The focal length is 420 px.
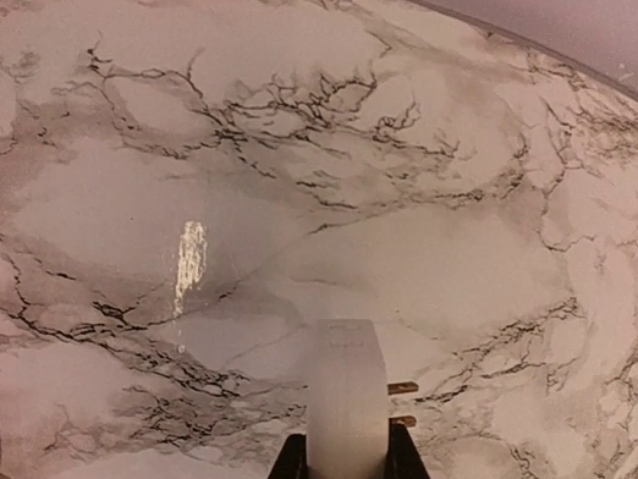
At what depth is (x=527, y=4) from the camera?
9.11 inches

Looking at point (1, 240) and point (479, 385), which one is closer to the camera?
point (1, 240)

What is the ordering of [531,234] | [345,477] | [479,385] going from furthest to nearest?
1. [531,234]
2. [479,385]
3. [345,477]

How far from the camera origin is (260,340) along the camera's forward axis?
0.572 feet

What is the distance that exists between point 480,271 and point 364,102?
10.6cm

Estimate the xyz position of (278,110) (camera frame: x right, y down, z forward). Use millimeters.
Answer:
(-20, -61, 193)

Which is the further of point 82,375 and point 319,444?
point 82,375

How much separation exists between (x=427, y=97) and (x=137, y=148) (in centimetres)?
15.2

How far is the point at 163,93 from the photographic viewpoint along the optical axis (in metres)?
0.179

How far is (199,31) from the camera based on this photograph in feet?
0.620

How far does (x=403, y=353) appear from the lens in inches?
7.51

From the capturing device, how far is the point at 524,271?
0.218 metres

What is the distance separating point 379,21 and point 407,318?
0.164 metres

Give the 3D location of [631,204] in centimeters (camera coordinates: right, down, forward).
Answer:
(23.6, -2.6, 25.9)

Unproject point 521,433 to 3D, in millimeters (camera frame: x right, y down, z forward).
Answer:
(113, 110, 202)

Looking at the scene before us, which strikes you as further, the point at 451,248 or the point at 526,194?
the point at 526,194

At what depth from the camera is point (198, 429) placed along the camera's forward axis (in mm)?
161

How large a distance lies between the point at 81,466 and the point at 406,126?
22.5cm

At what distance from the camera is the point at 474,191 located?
0.216m

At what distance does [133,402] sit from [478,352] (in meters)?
0.166

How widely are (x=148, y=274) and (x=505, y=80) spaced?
234 mm

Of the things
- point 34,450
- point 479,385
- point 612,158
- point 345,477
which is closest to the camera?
point 345,477

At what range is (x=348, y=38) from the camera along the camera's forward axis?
211 mm
